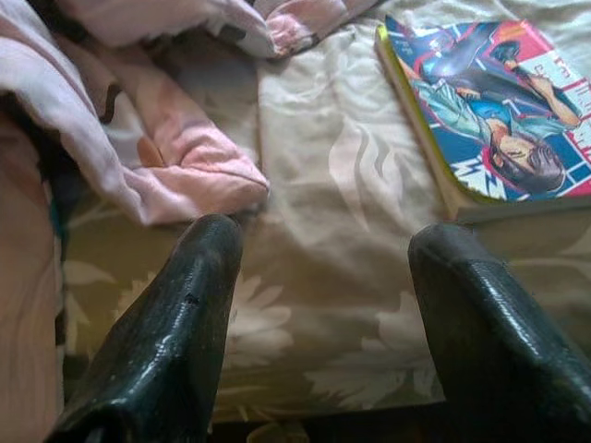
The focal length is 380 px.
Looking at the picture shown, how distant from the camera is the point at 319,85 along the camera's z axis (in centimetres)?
29.4

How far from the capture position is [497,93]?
28.2 cm

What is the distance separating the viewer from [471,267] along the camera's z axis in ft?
0.23

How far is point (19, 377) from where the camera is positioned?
19.8 centimetres

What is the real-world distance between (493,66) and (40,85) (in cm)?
31.5

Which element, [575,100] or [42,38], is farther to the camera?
[575,100]

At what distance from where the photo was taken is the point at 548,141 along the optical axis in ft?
0.82

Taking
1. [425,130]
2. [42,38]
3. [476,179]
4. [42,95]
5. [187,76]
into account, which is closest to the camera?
[42,95]

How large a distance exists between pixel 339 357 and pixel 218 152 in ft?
0.49

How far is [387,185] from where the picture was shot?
23.7cm

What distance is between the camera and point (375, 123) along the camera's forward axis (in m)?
0.27

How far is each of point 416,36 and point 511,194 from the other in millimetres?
183

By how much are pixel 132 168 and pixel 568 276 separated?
0.27 m

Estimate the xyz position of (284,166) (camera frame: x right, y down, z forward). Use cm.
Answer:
(-0.8, -3.6, 24.4)

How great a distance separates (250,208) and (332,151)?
7.0cm

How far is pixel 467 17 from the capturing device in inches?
14.61

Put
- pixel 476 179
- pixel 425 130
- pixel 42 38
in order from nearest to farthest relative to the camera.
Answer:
pixel 42 38 < pixel 476 179 < pixel 425 130

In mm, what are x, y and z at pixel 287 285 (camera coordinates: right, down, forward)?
(-6, 38, 220)

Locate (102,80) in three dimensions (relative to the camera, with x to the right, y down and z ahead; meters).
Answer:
(-0.127, -0.091, 0.241)

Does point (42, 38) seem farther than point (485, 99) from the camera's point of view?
No

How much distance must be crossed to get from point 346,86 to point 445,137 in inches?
3.63

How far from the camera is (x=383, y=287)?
222 millimetres
